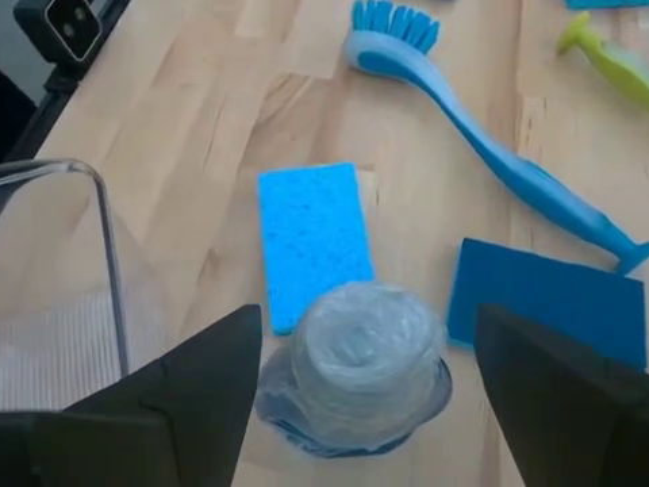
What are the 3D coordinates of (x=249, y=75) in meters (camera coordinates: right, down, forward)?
(-0.058, -0.131, 0.342)

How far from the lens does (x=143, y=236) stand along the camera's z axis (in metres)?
0.284

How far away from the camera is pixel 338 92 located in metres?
0.331

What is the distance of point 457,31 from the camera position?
355 mm

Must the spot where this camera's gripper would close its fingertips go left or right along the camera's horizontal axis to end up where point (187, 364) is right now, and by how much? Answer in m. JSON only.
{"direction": "left", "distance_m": 0.034}

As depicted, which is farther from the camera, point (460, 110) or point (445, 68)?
point (445, 68)

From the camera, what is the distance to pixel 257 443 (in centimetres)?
22.9

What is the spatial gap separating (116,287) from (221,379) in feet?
0.373

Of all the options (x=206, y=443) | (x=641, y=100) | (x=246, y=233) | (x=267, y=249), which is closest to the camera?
(x=206, y=443)

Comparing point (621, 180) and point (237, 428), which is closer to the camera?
point (237, 428)

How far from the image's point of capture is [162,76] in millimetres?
345

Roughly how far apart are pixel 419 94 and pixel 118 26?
262mm

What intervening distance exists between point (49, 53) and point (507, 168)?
0.341 meters

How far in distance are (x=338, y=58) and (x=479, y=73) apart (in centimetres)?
10.9

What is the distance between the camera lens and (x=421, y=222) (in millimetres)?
281

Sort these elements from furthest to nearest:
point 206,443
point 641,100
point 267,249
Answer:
point 641,100 → point 267,249 → point 206,443

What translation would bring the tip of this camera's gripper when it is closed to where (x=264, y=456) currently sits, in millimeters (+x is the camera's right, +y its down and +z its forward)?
(-43, 92, 117)

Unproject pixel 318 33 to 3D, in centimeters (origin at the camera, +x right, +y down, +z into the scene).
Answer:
(-0.5, -17.3, 36.0)

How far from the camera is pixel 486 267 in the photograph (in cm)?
25.5

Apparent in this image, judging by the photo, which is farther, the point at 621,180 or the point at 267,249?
the point at 621,180

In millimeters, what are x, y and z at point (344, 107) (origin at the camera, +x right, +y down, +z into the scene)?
(15, -100, 324)

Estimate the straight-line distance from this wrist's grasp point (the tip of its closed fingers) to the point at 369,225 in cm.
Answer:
17.6

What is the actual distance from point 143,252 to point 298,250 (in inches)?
4.00

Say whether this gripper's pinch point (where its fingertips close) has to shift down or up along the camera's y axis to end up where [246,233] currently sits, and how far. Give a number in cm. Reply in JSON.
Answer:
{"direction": "up", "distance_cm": 2.6}

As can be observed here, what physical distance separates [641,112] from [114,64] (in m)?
0.405

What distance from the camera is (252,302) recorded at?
0.862 ft

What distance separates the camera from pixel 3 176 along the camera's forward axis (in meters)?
0.183
